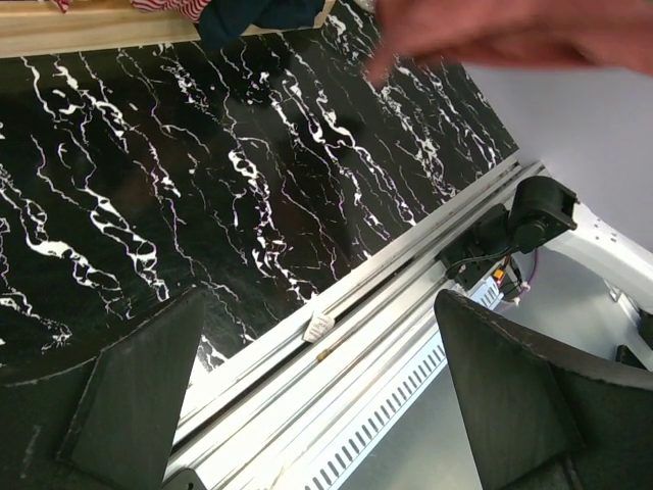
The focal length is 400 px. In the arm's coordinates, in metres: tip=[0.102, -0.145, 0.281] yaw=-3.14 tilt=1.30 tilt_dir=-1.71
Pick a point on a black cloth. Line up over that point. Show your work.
Black cloth: at (225, 19)
Going straight down, the gripper lands at: (190, 368)
Offset right in the image ~ -0.027 m, after correcting for the viewing angle (in raw pixels, the point is right of the landing spot)
Offset up in the image ~ 0.364 m
Image right, in the arm's axes = (cos(yaw), sin(yaw)) = (cos(-3.14), sin(-3.14)) = (-1.000, -0.002)
Image up, in the arm's axes = (-sin(yaw), cos(yaw)) = (0.002, -1.000)
Move = offset right * image right + offset up * image up = -0.027 * (-1.000, -0.002) + 0.364 * (0.002, -1.000) = (0.028, -0.364) m
Target = tip + move = (0.102, -0.145) + (0.028, -0.364) = (0.130, -0.509) m
Length of the move = sqrt(0.028**2 + (-0.364)**2) = 0.365 m
Lined up to begin with (within 0.02 m)? 0.365 >= 0.02, so no
